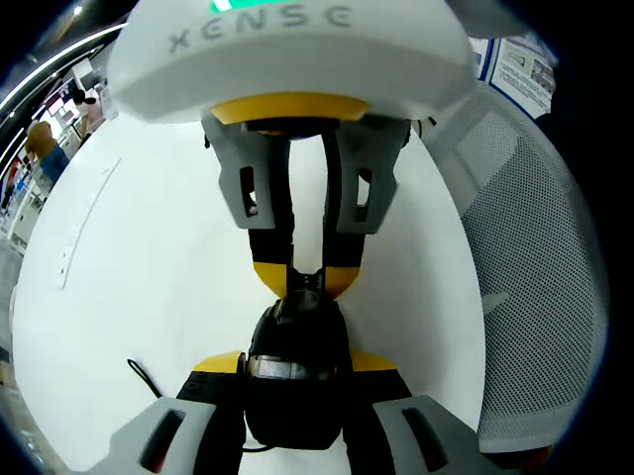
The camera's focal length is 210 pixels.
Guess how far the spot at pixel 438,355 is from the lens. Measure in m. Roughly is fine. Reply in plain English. From where the picture was taken, the spot at pixel 438,355 is about 0.14 meters away.
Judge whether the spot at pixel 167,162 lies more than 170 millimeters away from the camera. Yes.
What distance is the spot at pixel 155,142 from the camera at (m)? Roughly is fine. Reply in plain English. The distance between the lens and the spot at pixel 155,142 is 0.30 meters.
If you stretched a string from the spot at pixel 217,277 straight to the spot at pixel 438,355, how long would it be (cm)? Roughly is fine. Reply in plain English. The distance of the spot at pixel 217,277 from the spot at pixel 438,355 is about 21 centimeters.
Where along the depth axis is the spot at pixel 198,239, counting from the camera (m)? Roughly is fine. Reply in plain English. From the viewpoint of this photo, the spot at pixel 198,239 is 0.19 meters away.
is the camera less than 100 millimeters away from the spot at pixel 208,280 No.
